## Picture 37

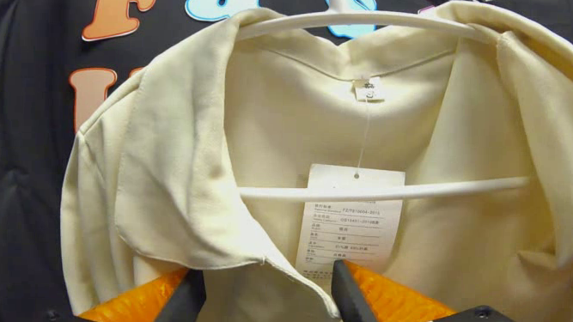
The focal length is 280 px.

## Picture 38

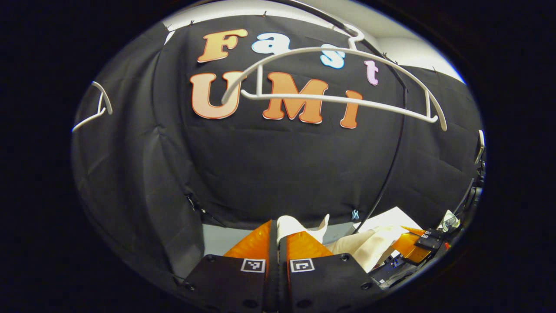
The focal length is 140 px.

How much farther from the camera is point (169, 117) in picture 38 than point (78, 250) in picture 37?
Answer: 502mm
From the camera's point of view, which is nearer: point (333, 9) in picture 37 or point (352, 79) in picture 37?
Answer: Point (333, 9) in picture 37
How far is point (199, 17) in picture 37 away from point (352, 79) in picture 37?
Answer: 729mm
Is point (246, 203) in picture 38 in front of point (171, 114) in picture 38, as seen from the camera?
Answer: No
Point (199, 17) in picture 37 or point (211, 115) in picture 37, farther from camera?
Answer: Point (199, 17) in picture 37
